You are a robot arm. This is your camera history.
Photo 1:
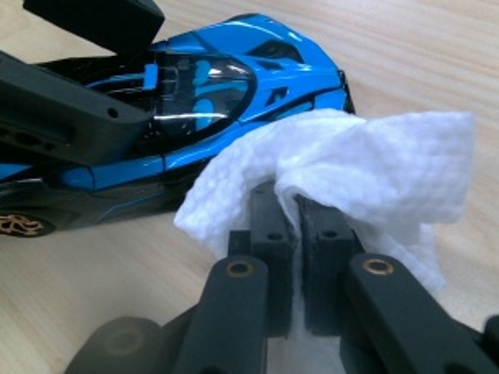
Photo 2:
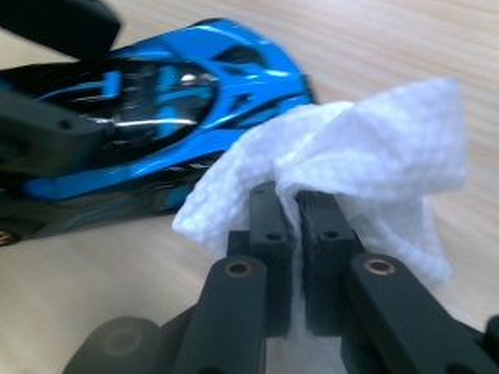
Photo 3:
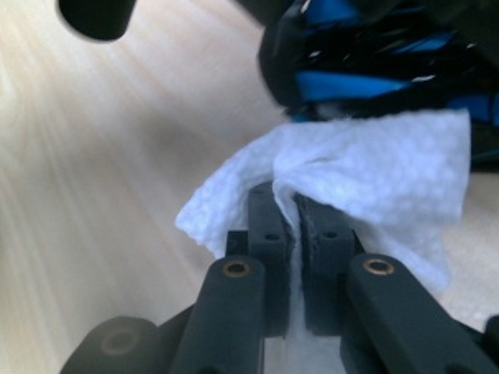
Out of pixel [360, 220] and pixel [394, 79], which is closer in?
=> Pixel [360, 220]
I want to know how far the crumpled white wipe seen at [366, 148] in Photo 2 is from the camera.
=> 7.2 cm
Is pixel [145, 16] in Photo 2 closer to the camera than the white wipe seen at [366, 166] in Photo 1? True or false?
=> False
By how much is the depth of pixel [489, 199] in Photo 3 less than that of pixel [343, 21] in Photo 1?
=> 5.4 cm
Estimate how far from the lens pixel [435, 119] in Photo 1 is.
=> 6.6 cm
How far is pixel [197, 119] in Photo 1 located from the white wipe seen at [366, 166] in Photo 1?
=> 6.0 cm
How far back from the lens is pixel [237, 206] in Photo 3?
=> 8.8 cm
